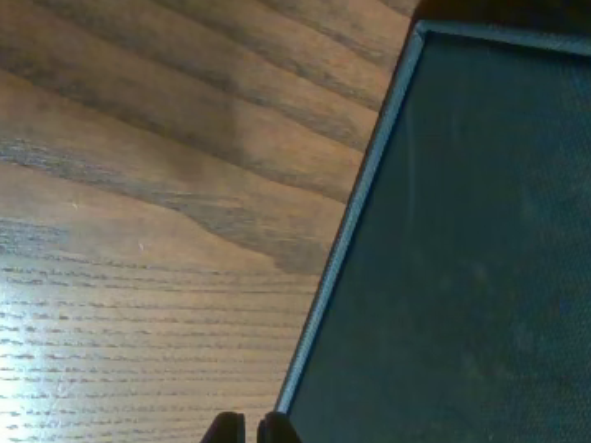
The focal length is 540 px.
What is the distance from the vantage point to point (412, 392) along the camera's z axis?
0.400ft

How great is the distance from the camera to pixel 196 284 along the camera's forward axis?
13.4 cm

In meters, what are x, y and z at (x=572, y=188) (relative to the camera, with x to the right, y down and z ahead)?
(0.047, -0.006, 0.097)

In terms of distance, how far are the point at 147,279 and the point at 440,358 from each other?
2.73 inches

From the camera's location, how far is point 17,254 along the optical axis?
0.108 m

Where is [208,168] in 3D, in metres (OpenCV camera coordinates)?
(-0.020, -0.012, 0.123)

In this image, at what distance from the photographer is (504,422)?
10.3 centimetres

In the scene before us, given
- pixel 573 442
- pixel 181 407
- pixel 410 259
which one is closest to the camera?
pixel 573 442

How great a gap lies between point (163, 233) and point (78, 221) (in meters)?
0.020

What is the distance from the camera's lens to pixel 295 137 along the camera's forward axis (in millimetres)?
131

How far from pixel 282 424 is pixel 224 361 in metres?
0.069

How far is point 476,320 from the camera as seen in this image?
110 mm

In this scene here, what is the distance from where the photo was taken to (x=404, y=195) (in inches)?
5.08

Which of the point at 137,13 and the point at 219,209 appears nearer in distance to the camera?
the point at 137,13

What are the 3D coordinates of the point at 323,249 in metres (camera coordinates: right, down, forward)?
(0.007, 0.008, 0.151)

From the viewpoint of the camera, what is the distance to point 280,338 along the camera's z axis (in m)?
0.158

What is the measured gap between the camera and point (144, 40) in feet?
0.342

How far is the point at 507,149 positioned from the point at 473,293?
29mm

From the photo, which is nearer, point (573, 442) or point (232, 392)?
point (573, 442)

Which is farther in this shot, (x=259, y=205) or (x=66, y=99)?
(x=259, y=205)

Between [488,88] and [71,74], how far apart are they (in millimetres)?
82

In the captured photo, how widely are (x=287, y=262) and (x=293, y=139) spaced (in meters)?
0.035

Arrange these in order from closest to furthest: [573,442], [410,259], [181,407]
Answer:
[573,442] < [410,259] < [181,407]
